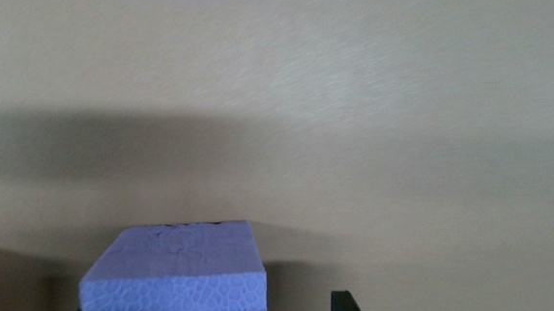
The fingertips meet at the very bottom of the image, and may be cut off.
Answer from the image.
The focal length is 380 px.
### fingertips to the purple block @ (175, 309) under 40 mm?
no

